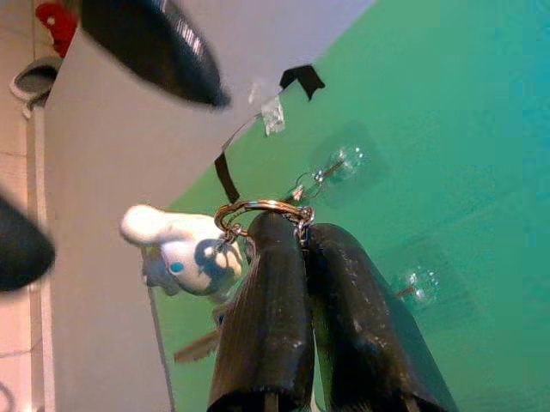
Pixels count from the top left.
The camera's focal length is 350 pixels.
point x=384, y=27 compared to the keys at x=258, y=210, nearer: keys at x=258, y=210
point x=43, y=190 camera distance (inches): 33.8
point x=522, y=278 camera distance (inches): 6.8
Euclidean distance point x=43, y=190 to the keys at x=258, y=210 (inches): 37.3
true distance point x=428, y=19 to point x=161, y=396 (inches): 17.5
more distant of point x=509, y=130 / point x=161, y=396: point x=161, y=396
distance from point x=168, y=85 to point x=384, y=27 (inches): 7.9
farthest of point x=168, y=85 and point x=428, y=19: point x=428, y=19
